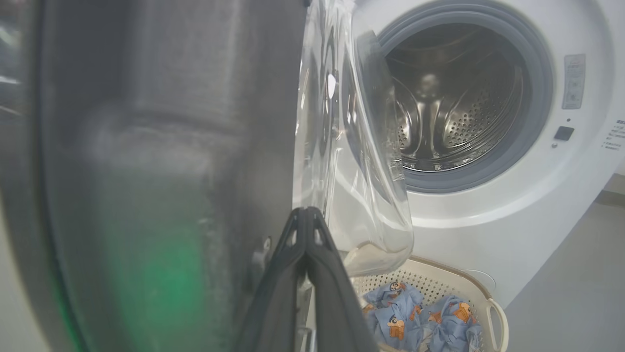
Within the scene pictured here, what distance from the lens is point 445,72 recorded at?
1.344 feet

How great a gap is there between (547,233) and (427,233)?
211mm

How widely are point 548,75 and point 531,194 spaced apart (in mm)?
206

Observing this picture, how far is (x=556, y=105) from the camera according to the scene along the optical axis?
0.360 metres

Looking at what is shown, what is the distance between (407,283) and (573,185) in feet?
1.234

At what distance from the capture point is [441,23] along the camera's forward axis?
0.347 m

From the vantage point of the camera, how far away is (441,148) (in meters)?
0.477

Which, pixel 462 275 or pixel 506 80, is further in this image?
pixel 462 275

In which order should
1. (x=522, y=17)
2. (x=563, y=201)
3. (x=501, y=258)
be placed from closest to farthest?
1. (x=522, y=17)
2. (x=563, y=201)
3. (x=501, y=258)

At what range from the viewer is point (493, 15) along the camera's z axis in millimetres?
316

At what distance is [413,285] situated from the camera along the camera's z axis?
0.582 metres

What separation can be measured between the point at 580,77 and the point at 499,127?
121 mm

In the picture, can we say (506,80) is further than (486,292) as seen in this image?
No

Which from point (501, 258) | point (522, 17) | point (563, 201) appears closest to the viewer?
point (522, 17)

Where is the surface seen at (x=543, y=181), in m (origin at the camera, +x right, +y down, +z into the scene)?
(0.403, 0.018, 0.409)

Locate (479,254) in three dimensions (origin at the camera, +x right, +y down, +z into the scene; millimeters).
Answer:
(360, 180, 514)

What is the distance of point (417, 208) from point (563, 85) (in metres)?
0.314

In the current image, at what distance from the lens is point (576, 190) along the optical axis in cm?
39.0

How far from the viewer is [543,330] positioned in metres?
0.543

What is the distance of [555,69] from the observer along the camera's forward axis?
338 millimetres

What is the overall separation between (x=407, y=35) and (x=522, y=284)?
568 millimetres

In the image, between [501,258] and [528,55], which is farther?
[501,258]

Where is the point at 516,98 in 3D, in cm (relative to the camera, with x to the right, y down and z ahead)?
(32.7, -11.4, 37.6)
